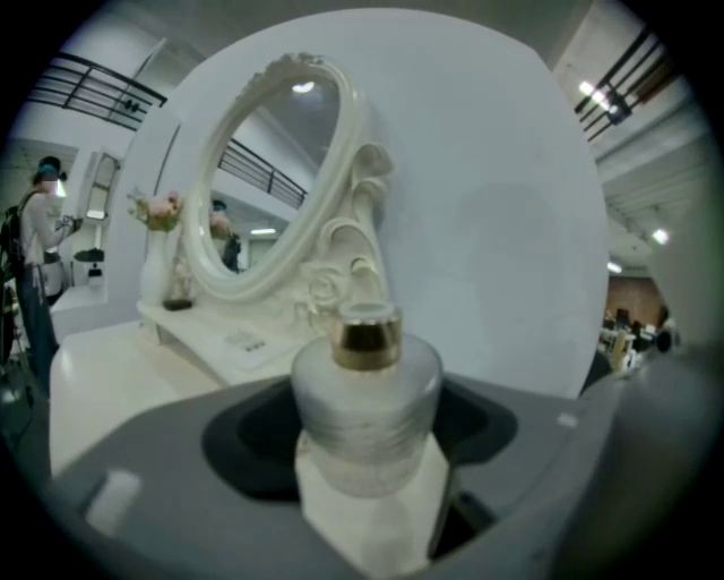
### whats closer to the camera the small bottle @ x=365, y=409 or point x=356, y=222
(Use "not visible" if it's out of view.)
The small bottle @ x=365, y=409, I think.

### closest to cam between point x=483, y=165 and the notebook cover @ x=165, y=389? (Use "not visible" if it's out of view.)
not visible

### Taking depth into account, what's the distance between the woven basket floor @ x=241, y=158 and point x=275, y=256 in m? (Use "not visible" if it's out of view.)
not visible

